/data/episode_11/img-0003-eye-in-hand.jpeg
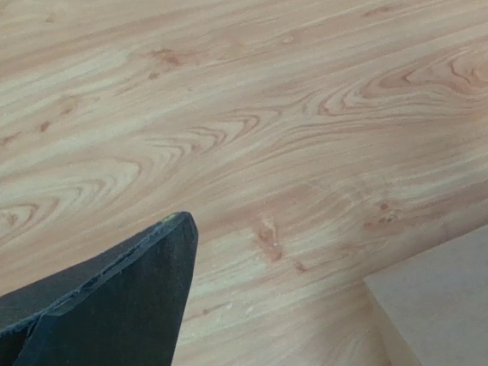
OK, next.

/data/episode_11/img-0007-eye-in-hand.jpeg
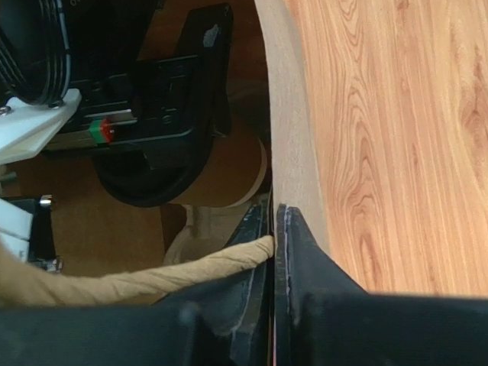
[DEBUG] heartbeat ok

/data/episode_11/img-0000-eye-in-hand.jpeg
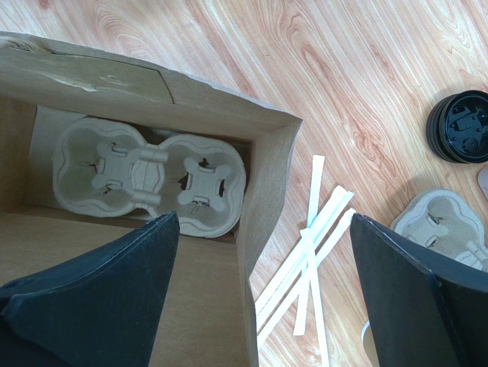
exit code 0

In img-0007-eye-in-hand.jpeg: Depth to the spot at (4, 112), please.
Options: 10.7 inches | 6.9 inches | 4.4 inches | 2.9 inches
6.9 inches
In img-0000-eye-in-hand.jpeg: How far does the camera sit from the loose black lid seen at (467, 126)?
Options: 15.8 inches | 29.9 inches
15.8 inches
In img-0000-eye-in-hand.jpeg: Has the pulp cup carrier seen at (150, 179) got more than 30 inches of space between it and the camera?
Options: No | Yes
No
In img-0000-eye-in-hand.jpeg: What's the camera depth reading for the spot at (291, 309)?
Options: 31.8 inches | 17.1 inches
17.1 inches
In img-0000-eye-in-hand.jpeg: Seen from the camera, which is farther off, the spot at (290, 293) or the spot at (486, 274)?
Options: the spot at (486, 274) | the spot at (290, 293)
the spot at (290, 293)
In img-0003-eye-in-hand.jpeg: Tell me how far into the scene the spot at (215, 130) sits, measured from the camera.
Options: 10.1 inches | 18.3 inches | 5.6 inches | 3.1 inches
18.3 inches
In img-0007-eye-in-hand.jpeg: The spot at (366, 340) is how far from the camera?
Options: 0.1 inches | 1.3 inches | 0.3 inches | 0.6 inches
1.3 inches
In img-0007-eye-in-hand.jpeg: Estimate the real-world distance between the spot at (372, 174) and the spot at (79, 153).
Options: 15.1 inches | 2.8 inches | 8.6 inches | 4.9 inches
15.1 inches
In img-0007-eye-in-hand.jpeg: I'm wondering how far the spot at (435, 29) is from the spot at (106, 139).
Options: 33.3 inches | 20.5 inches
20.5 inches
